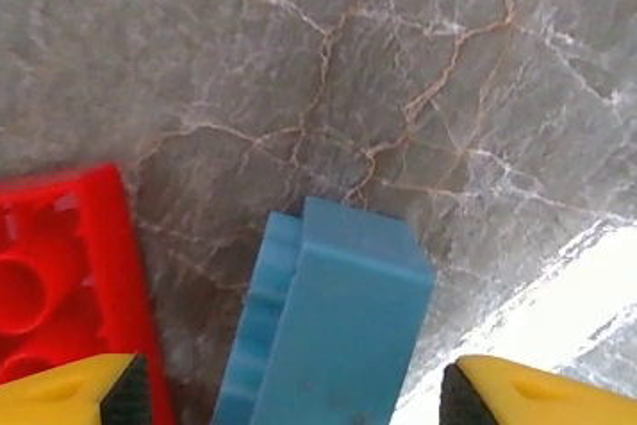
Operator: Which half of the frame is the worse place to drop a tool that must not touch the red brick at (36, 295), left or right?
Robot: left
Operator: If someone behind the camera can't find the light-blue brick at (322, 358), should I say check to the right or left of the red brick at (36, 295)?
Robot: right
